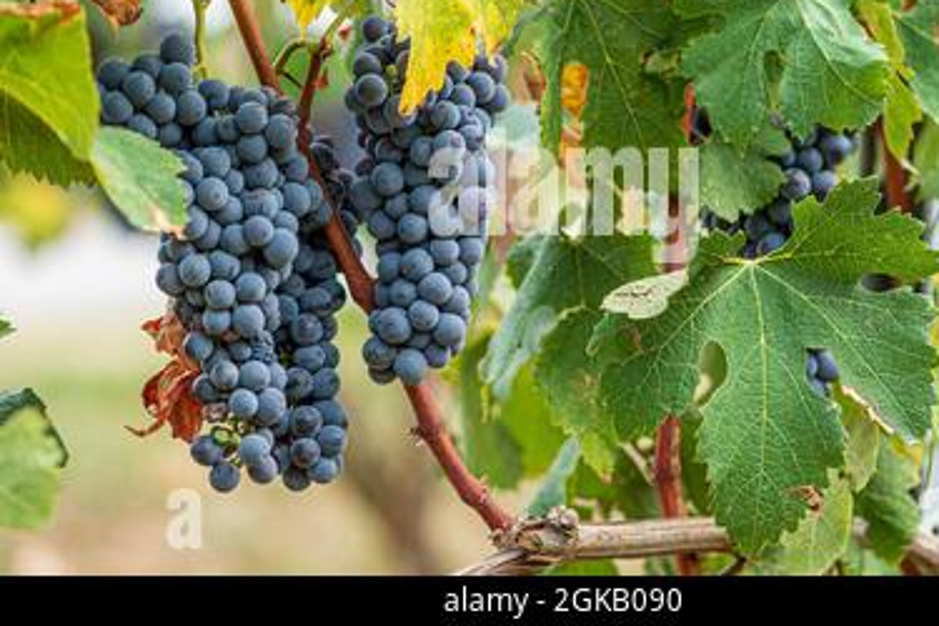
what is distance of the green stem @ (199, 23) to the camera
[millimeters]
1060 millimeters
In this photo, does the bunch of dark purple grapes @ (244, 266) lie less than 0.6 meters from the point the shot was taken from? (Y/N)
N
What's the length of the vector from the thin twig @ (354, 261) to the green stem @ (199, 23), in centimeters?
10.9 centimeters
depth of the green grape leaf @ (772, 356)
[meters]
1.092 meters
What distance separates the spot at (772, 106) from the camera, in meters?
1.145 meters
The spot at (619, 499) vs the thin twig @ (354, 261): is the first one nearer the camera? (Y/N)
N
